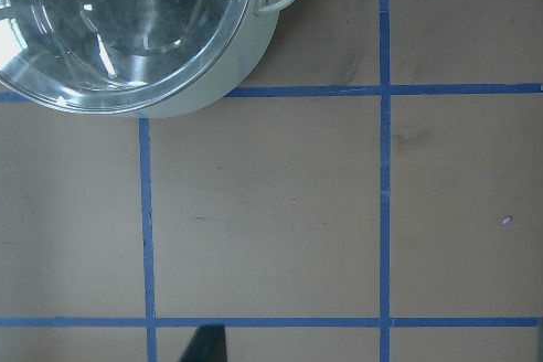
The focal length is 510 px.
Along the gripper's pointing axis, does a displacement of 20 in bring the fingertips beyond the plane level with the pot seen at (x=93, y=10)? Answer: yes
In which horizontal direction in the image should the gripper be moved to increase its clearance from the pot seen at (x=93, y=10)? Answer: right
